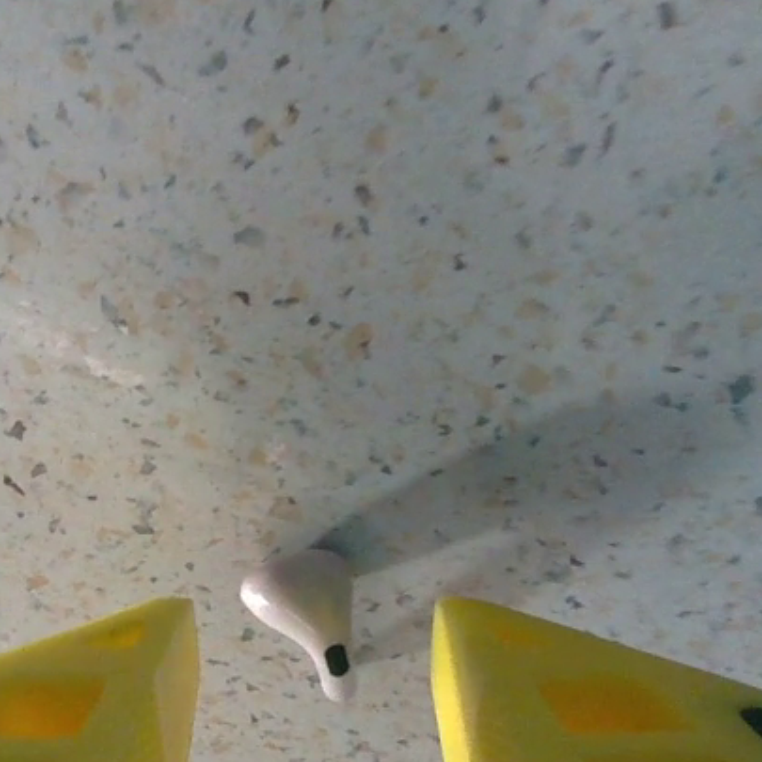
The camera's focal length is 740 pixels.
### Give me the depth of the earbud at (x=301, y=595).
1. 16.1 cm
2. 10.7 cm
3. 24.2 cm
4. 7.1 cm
2

